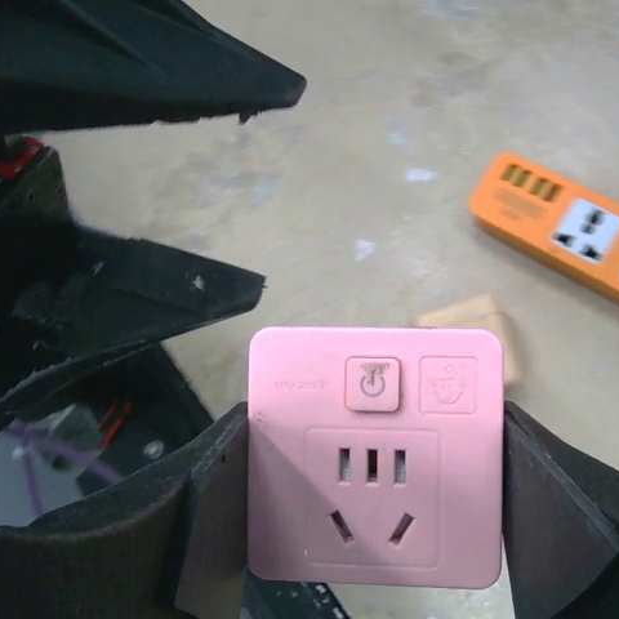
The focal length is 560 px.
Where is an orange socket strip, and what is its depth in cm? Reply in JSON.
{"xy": [589, 237], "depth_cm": 35.2}
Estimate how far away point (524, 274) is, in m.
0.39
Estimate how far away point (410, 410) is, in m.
0.12
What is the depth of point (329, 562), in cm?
12.2
